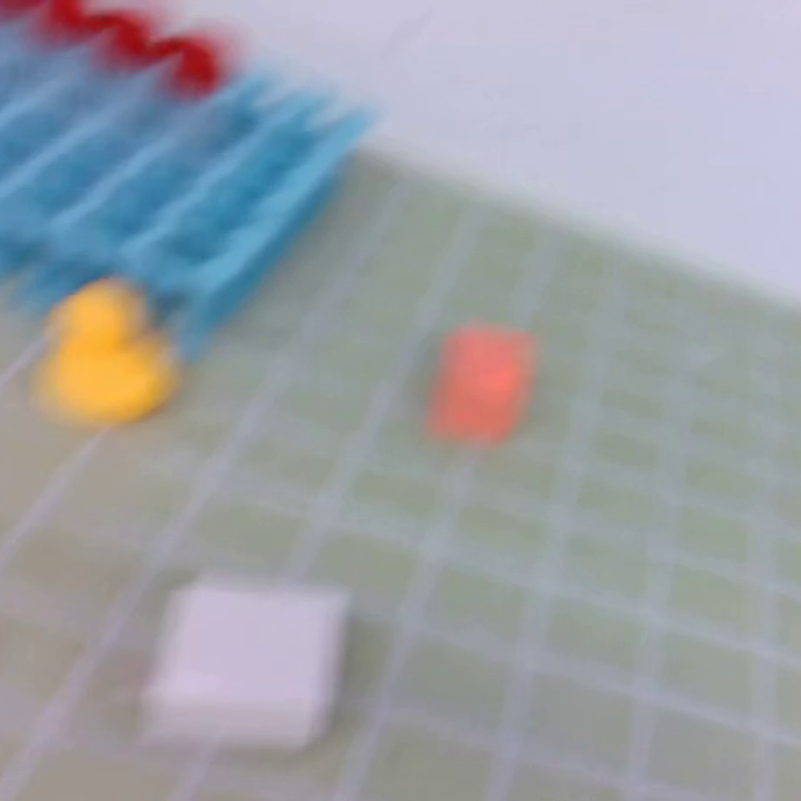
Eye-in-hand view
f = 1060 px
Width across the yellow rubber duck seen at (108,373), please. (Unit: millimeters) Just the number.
54
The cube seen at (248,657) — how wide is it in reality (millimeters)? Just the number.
56
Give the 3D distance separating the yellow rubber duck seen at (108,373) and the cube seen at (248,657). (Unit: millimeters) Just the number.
159
